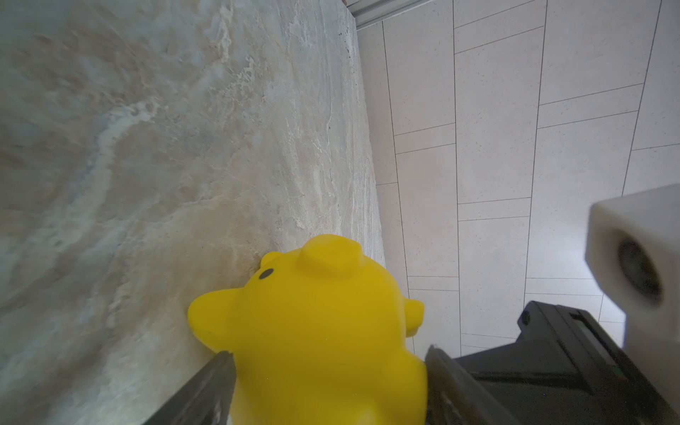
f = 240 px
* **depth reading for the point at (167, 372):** 10.6 centimetres
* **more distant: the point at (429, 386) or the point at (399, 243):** The point at (399, 243)
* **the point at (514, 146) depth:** 47.4 centimetres
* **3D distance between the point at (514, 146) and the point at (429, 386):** 54.7 centimetres
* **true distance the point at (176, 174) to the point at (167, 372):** 8.5 centimetres
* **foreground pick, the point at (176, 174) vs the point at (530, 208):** The point at (176, 174)
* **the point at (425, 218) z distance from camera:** 58.4 centimetres
